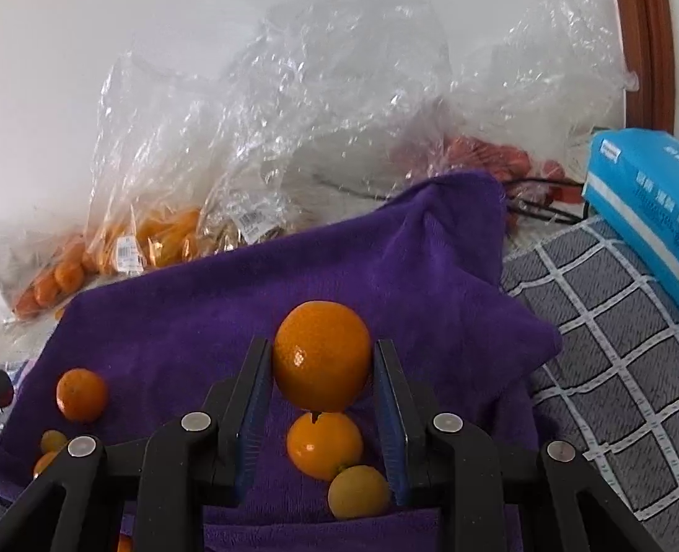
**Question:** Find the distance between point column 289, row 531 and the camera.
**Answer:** 120 mm

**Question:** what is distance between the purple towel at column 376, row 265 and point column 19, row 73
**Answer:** 505 mm

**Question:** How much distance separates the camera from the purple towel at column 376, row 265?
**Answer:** 261 mm

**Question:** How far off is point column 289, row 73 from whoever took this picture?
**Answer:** 183 mm

